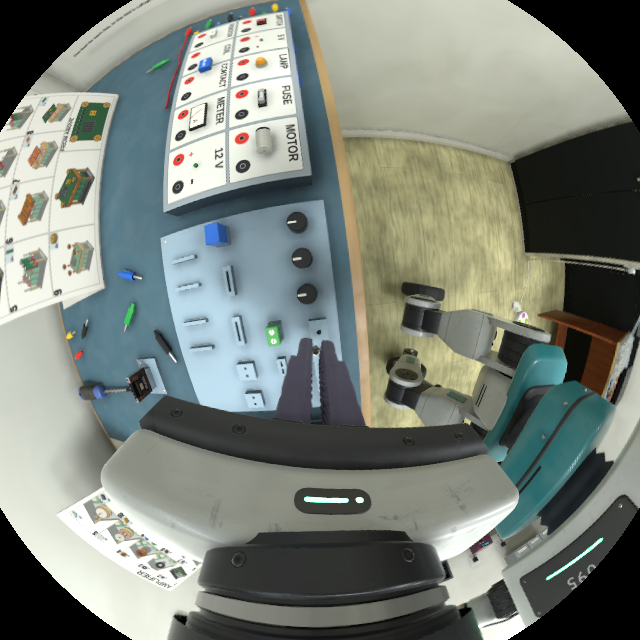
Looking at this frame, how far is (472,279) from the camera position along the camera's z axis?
40.99 inches

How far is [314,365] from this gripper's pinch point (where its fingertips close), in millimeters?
64

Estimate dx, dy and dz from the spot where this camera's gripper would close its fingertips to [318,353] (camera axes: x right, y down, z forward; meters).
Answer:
(0.003, 0.002, -0.003)

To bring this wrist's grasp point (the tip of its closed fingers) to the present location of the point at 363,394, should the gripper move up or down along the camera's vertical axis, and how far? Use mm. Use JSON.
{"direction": "down", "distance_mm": 71}

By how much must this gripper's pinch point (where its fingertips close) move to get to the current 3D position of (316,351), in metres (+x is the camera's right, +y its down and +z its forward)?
(0.001, 0.000, 0.000)

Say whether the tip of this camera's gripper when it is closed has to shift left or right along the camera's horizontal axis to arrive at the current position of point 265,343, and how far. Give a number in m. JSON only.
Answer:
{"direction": "left", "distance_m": 0.060}

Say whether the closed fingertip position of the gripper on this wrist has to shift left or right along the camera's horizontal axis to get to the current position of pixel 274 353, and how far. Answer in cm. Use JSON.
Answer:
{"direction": "left", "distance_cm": 5.0}

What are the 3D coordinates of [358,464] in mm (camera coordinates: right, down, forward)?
(11, 43, 56)

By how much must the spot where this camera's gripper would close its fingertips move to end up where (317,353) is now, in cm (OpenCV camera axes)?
(0.2, 0.2, -0.2)

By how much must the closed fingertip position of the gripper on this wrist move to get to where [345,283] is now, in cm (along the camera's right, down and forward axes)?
(3.3, -7.0, 4.2)

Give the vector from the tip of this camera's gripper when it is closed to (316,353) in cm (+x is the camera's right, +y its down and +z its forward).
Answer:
(0.1, 0.2, -0.2)

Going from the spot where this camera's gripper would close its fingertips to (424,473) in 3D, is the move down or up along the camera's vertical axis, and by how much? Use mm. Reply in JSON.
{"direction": "down", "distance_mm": 17}

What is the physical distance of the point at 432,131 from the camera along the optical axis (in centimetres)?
74.8

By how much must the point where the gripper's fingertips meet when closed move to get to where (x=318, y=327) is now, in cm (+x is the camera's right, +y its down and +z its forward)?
(0.2, -2.1, 3.7)

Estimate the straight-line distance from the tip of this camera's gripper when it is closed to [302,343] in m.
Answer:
0.025

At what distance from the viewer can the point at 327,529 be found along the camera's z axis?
0.111ft

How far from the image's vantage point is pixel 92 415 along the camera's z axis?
303 mm
